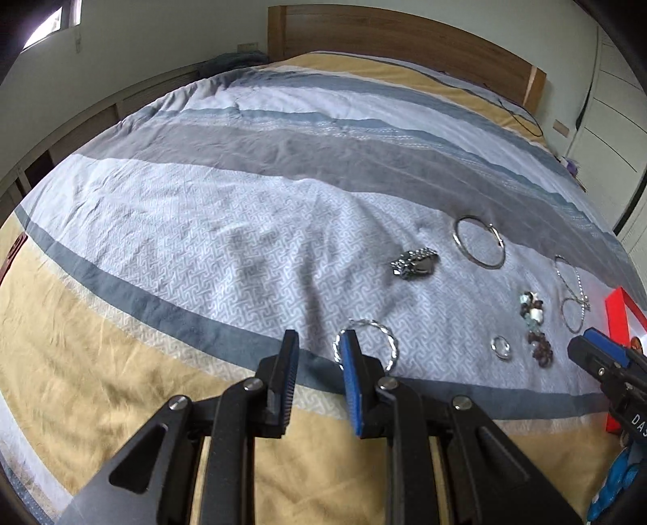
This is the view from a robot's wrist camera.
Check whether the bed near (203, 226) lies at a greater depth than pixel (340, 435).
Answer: yes
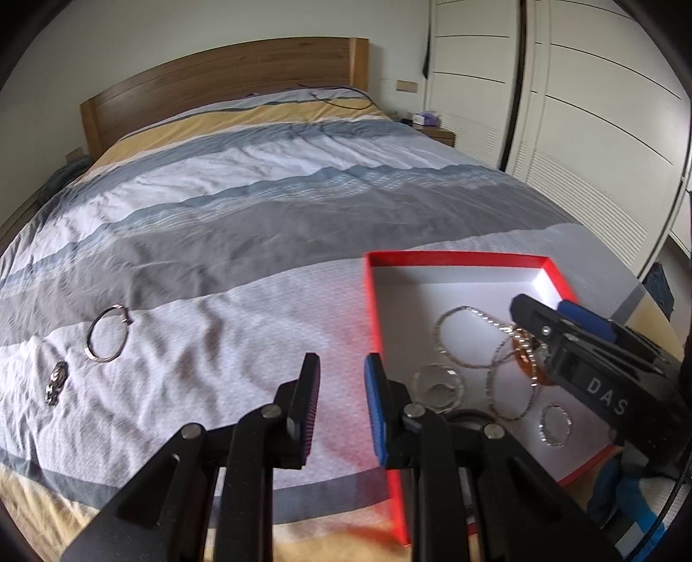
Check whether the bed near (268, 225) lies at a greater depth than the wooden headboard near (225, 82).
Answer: no
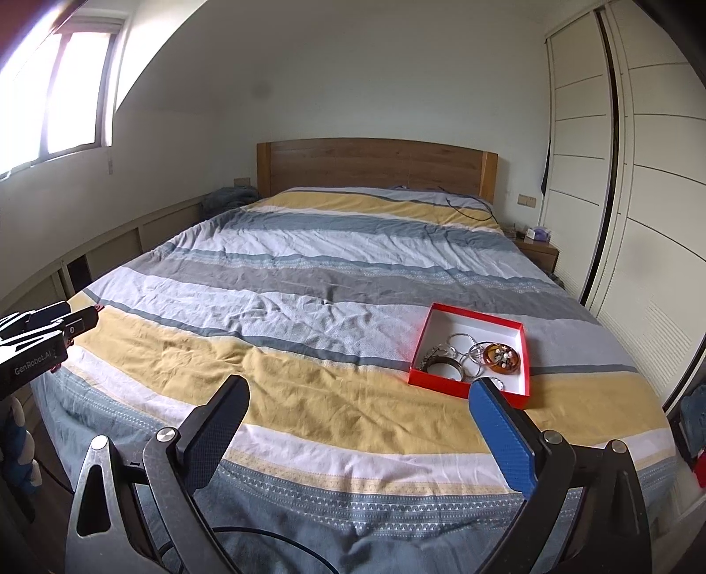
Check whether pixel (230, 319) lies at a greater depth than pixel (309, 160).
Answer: no
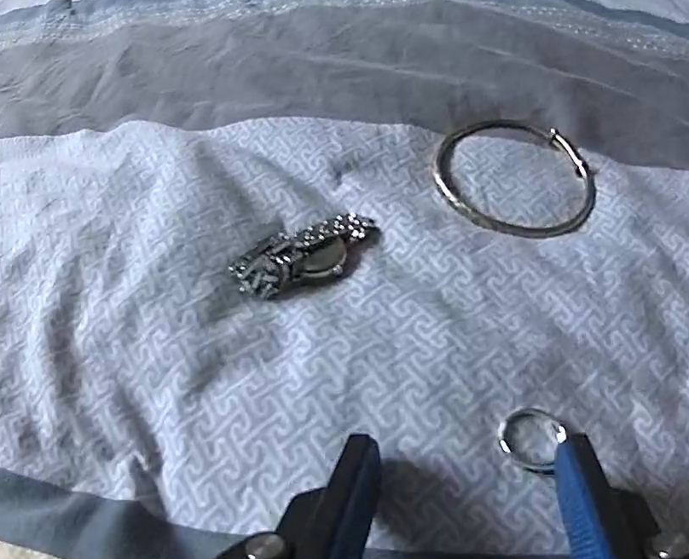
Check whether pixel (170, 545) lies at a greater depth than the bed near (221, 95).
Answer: no
